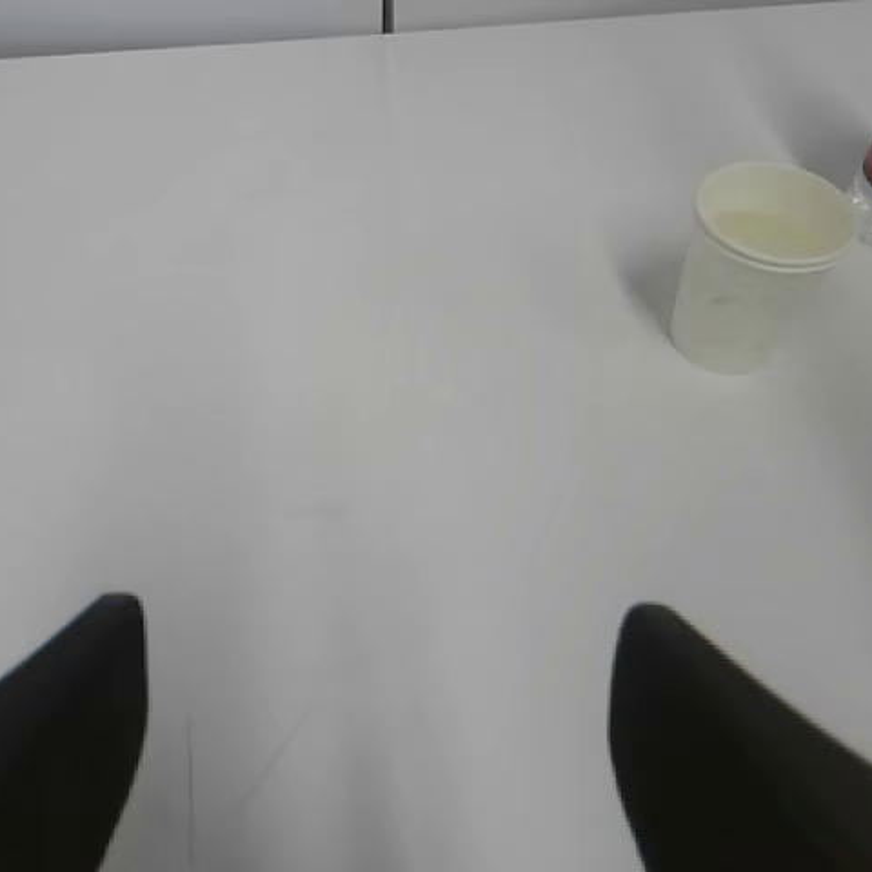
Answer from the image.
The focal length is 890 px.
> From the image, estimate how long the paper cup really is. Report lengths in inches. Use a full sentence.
Taking its longest dimension, the paper cup measures about 3.9 inches.
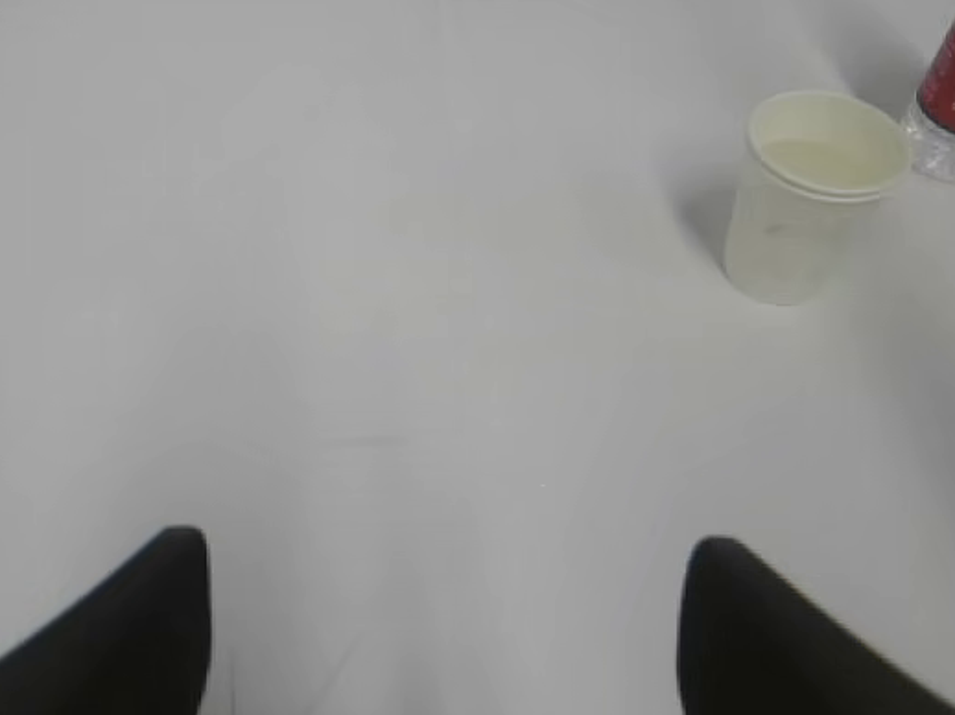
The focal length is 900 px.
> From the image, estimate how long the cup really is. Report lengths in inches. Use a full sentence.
Taking its longest dimension, the cup measures about 4.0 inches.
